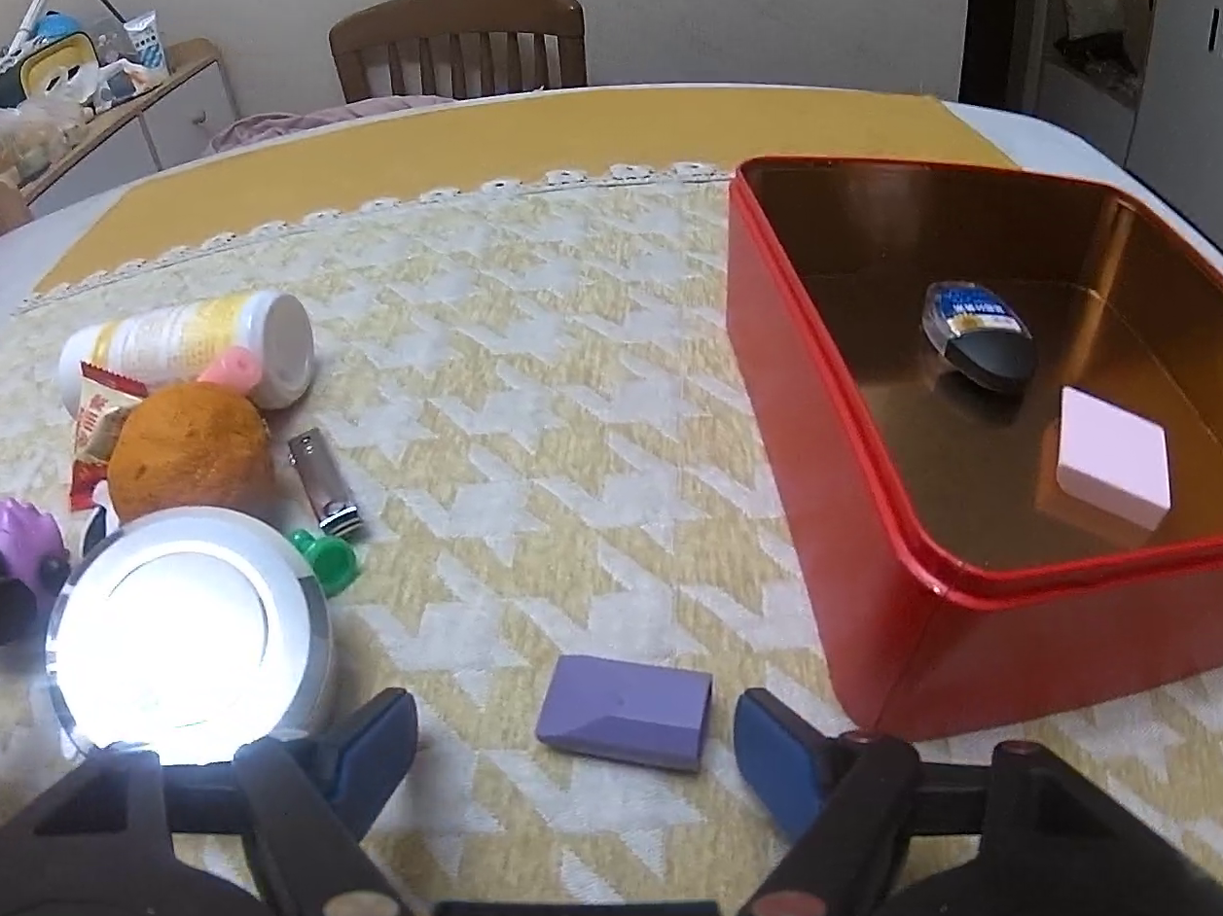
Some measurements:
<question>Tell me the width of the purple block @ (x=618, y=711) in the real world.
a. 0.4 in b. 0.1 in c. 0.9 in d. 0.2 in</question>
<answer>c</answer>
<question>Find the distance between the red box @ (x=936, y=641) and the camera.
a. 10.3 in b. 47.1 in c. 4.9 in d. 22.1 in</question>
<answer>c</answer>
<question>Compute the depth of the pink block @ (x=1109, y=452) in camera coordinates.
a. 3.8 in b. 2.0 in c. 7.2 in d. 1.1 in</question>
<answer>c</answer>
